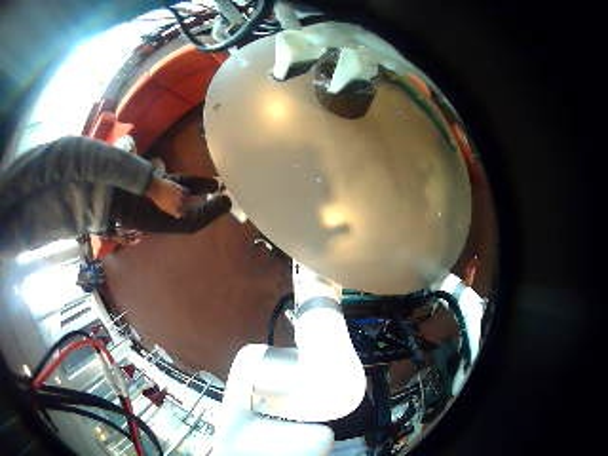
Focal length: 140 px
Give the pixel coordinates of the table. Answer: 352,190
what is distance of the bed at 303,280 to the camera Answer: I can't spot any bed.
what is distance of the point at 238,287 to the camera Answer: 48.8 inches
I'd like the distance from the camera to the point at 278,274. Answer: 43.0 inches
